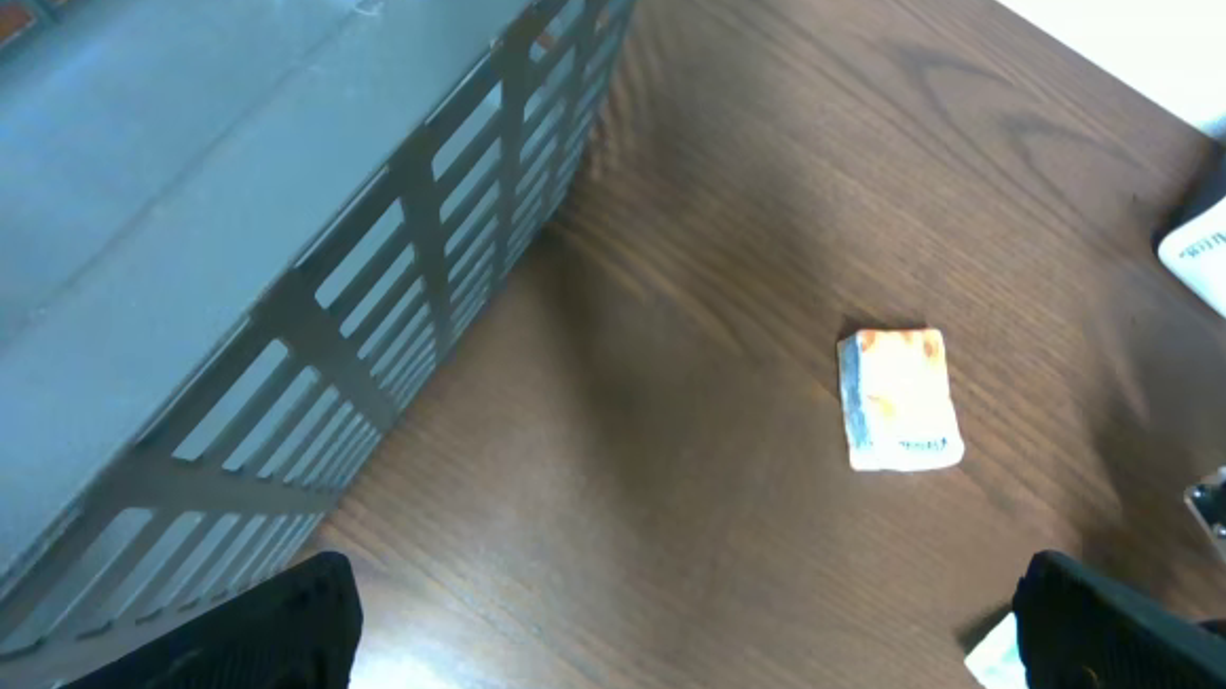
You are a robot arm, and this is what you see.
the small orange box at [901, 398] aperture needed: 5.8 centimetres
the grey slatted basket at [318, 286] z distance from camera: 13.3 centimetres
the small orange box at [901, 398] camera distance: 36.7 centimetres
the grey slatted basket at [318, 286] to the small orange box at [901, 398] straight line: 30.2 centimetres
